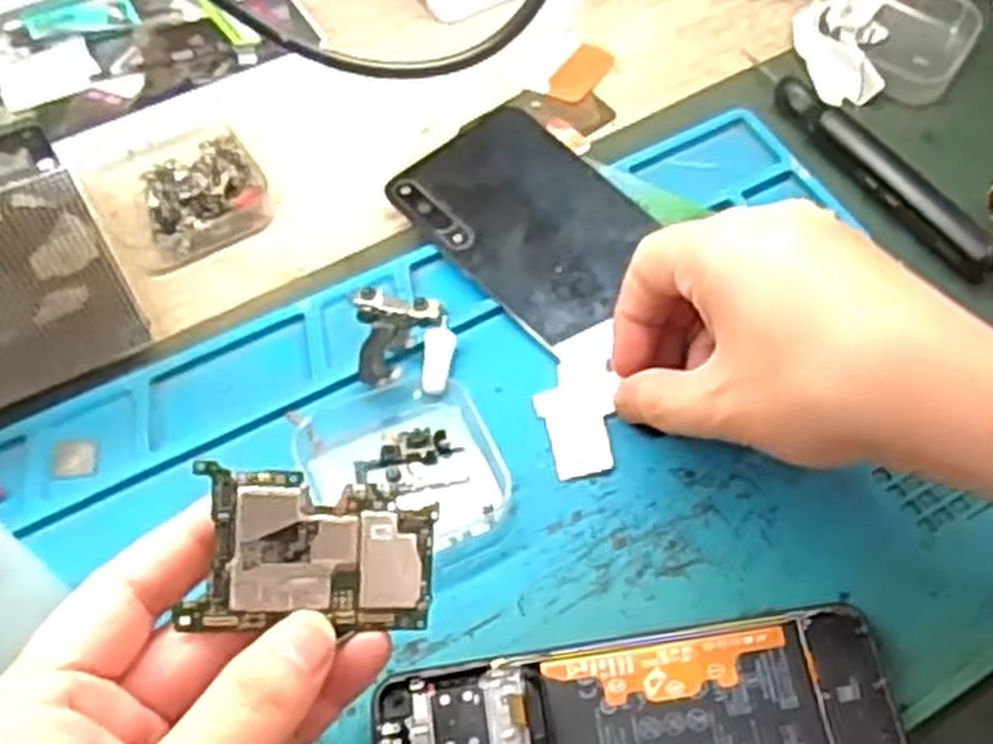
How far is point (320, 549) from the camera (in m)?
0.263
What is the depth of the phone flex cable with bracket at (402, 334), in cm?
37.4
